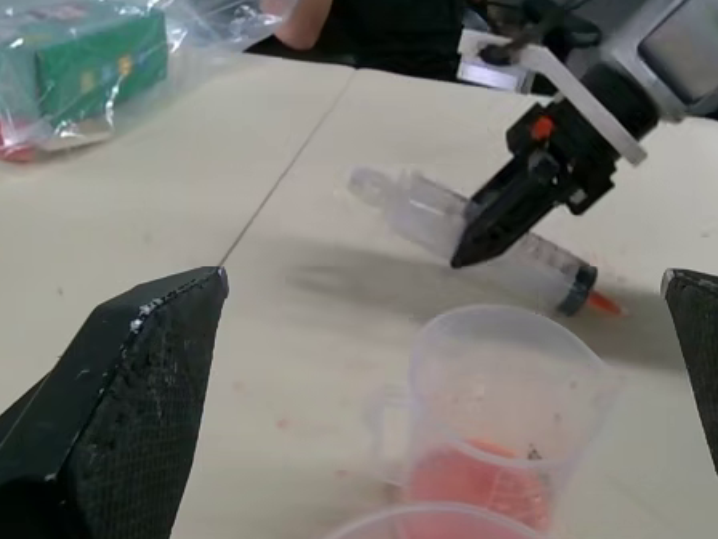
Q1. Tell me if pixel (210, 320) is beyond 5.1cm from the camera.
A1. yes

Q2. Pixel (577, 111) and pixel (111, 403): which one is nearer to the camera?
A2. pixel (111, 403)

Q3. I need to know if pixel (119, 109) is closer than 23cm to the camera.
A3. no

Q4. From this vantage point, how far off is pixel (217, 42)? Report lengths in cm.
A4. 63.9cm

Q5. distance camera pixel (611, 294)
Report lengths in cm.
A5. 38.7cm

Q6. what depth is pixel (101, 328) at
Report lengths in cm.
A6. 7.3cm

